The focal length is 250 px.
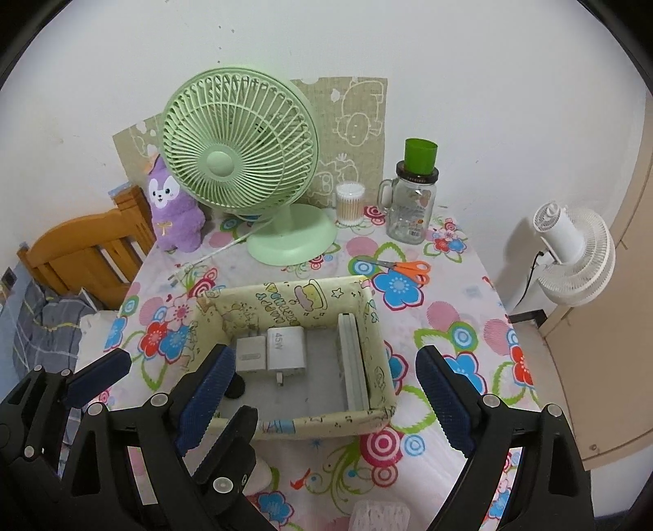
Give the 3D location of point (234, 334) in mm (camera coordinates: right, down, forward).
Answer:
(-123, 74, 323)

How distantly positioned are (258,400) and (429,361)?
9.38 inches

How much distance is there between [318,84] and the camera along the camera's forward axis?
13.67 inches

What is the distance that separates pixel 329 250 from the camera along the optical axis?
443 mm

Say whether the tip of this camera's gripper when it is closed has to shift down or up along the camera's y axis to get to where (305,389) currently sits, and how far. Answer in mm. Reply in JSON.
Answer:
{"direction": "down", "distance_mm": 93}

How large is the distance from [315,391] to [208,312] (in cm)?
15.5

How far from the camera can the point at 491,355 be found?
0.285 m

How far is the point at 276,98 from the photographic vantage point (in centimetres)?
20.1

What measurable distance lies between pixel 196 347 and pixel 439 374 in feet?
0.766

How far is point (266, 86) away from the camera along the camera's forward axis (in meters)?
0.191

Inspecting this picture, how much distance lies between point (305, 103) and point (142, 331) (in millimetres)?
423

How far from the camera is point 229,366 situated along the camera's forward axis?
0.345 ft

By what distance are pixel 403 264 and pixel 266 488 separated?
0.383 meters

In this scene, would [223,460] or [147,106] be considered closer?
[223,460]

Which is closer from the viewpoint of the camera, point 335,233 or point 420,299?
point 420,299

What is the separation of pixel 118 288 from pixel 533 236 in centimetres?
142.4

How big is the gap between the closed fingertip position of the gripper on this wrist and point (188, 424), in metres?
0.081

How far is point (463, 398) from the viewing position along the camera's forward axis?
0.070 metres

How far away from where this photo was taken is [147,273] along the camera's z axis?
0.442 metres

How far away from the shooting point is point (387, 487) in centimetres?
19.6

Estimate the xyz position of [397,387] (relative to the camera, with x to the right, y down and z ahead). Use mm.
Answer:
(88, 130, 276)

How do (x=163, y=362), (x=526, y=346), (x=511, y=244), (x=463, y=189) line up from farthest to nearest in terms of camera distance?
(x=526, y=346)
(x=511, y=244)
(x=463, y=189)
(x=163, y=362)

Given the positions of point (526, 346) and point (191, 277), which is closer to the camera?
point (191, 277)

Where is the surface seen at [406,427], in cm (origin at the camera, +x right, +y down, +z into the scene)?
(9.3, 16.9, 24.2)

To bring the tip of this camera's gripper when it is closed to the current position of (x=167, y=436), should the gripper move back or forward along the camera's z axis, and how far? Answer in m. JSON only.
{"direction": "back", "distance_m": 0.077}

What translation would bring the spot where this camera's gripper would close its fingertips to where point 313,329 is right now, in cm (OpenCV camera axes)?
(-1.5, 2.8, 19.4)

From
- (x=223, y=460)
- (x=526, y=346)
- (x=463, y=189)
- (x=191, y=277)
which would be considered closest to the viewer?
(x=223, y=460)
